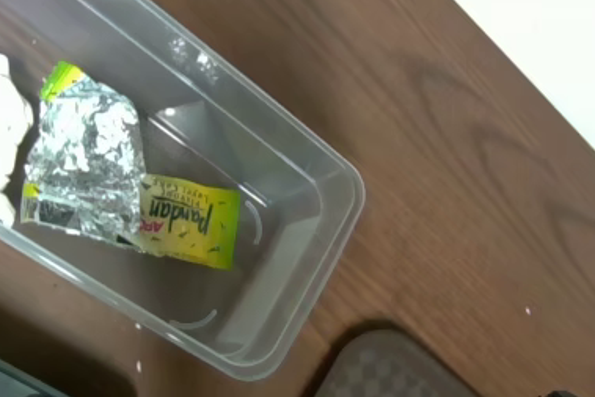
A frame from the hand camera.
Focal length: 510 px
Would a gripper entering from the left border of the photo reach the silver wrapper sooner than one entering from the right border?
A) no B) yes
B) yes
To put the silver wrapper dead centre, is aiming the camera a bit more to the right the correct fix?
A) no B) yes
A) no
